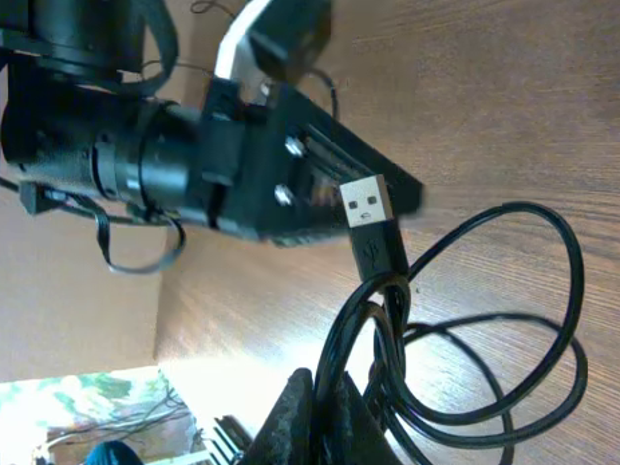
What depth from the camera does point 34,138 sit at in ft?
0.667

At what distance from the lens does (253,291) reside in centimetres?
58.6

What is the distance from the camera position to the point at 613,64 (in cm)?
24.7

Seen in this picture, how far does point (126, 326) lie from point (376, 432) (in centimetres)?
91.3

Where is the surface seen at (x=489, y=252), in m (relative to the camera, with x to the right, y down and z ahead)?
(0.129, 0.014, 0.306)

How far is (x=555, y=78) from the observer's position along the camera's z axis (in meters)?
0.275

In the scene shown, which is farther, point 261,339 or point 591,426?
point 261,339

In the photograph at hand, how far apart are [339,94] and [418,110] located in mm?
118

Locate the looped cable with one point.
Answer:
(509,316)

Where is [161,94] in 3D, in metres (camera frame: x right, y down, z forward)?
(-0.283, -0.264, 0.841)

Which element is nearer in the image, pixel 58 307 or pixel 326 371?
pixel 326 371

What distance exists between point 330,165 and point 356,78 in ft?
0.914

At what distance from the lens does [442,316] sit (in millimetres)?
335

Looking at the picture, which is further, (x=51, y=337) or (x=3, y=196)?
(x=51, y=337)

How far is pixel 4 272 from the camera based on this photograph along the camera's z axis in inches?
29.73

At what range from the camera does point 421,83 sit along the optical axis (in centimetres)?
36.8

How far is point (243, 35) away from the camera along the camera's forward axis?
210 mm

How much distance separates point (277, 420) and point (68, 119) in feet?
0.618
